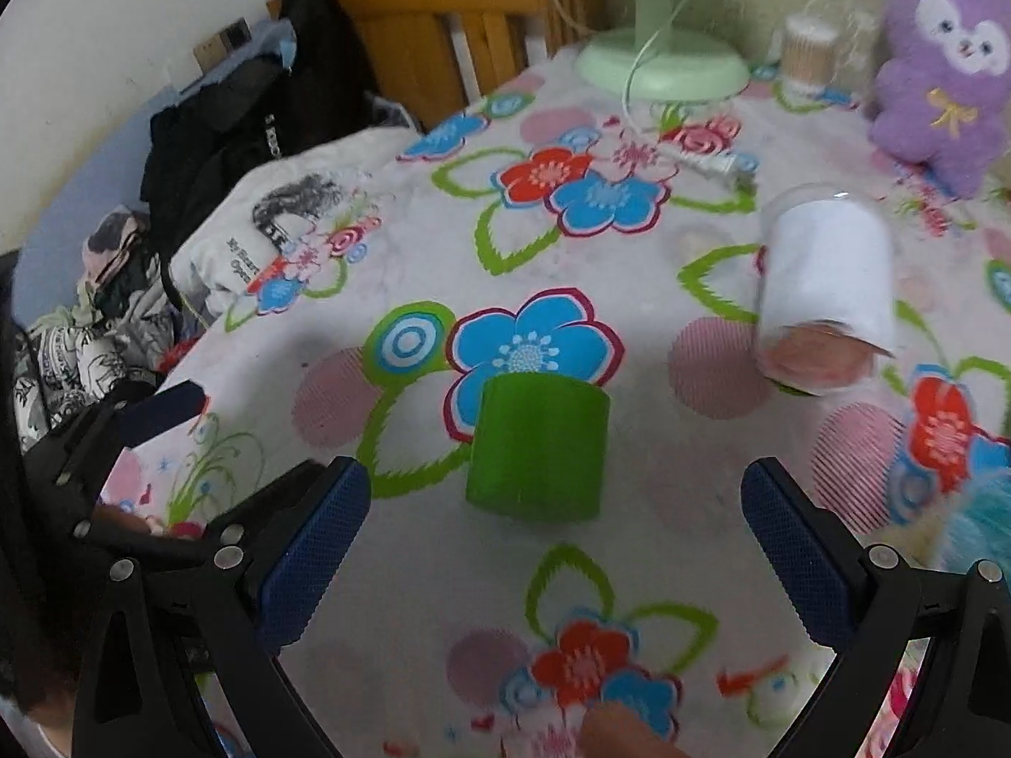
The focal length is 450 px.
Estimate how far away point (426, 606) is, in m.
0.159
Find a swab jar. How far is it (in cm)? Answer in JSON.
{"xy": [809, 48], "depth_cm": 30.8}
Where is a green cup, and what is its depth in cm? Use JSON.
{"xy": [535, 447], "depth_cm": 14.8}
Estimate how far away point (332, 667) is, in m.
0.141
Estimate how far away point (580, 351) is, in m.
0.219
